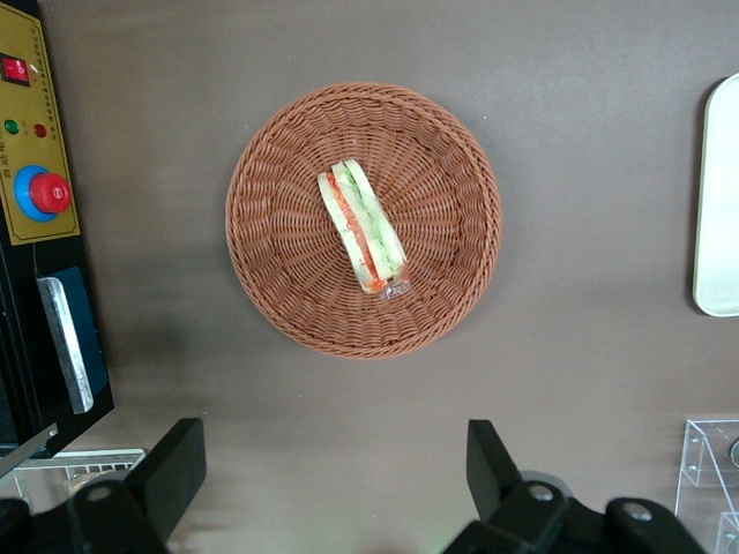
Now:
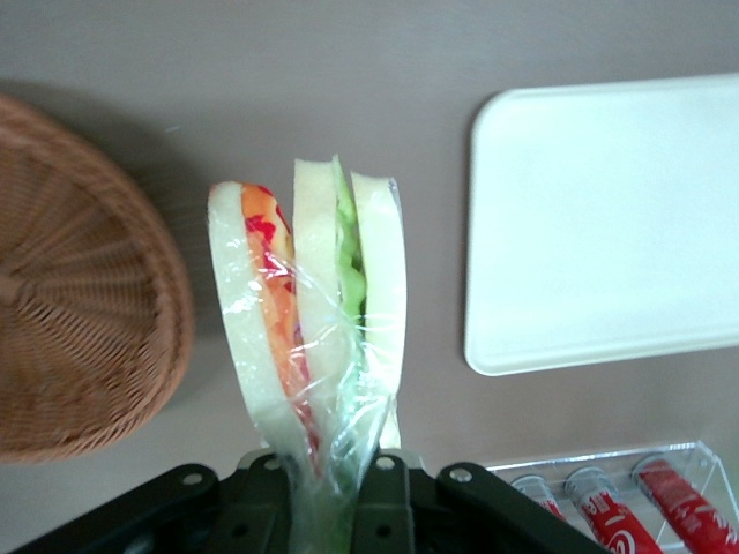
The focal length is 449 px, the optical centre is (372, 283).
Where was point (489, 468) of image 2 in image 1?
[715, 422]
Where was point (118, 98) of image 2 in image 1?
[456, 100]
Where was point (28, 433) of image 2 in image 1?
[362, 339]
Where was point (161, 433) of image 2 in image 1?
[435, 361]
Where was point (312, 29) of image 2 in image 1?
[587, 46]
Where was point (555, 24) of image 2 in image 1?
out of view
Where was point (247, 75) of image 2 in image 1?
[540, 80]
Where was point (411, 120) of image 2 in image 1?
[654, 103]
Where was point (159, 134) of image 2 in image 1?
[478, 122]
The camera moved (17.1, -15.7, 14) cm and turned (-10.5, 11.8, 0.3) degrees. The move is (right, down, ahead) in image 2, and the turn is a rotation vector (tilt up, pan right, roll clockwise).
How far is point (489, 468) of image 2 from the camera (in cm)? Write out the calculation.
Same point in image 1: (715, 422)
Lens distortion: small
With the camera's turn undone = (715, 422) rotated by (10.5, -11.8, -0.3) degrees = (579, 323)
Shift in y = 323 − 468 = -145 px
Pixels from centre = 323 − 283 = 40 px
Depth = (focal length × move down − pixels from centre × move ahead) ÷ shift = (449 × (-15.7) − 40 × 14) ÷ (-145) = (-7049.3 − 560) ÷ (-145) = -7609.3 ÷ (-145) = 52.5 cm
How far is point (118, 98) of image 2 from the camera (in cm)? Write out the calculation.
Same point in image 1: (456, 100)
Lens distortion: small
With the camera's turn undone = (456, 100) rotated by (10.5, -11.8, -0.3) degrees = (365, -1)
Shift in x = 365 − 118 = 247 px
Pixels from centre = 365 − 372 = -7 px
Depth = (focal length × move right − pixels from centre × move ahead) ÷ shift = (449 × 17.1 − (-7) × 14) ÷ 247 = (7677.9 − (-98)) ÷ 247 = 7775.9 ÷ 247 = 31.5 cm
